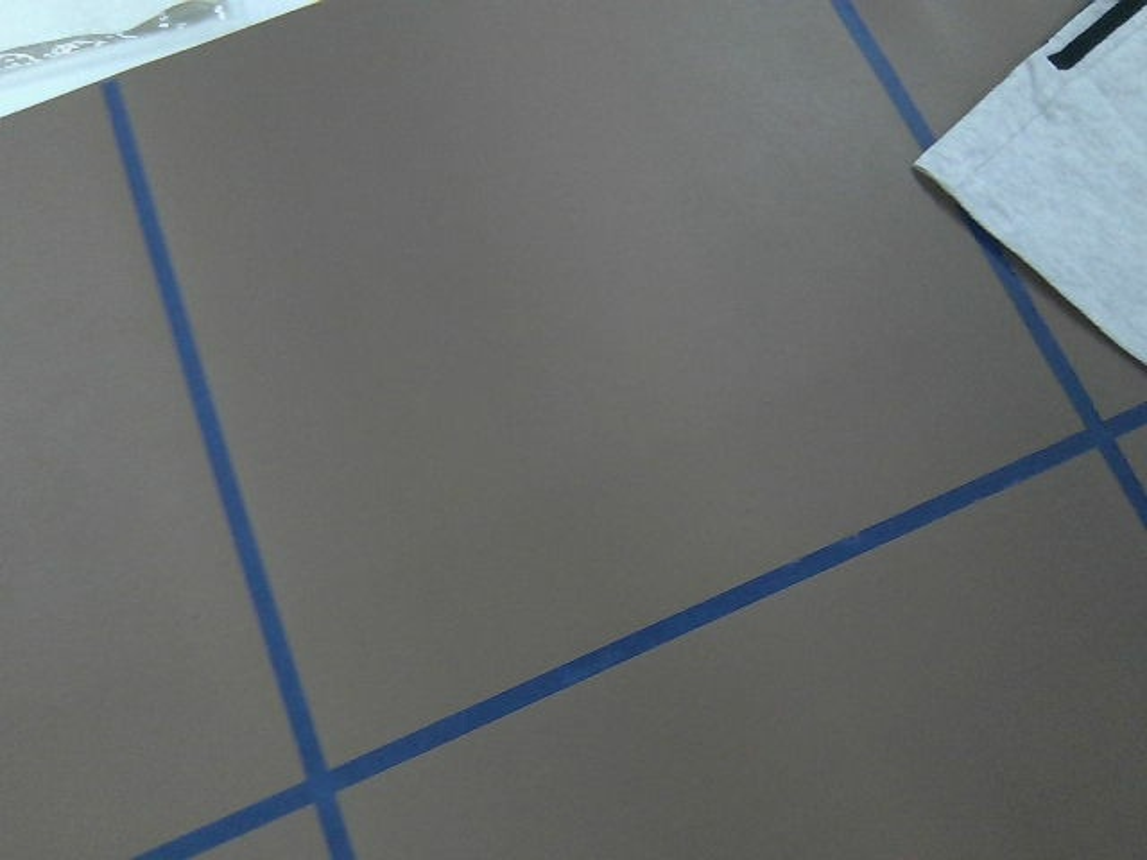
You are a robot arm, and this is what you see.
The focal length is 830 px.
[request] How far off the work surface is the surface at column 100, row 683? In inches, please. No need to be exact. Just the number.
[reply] 0
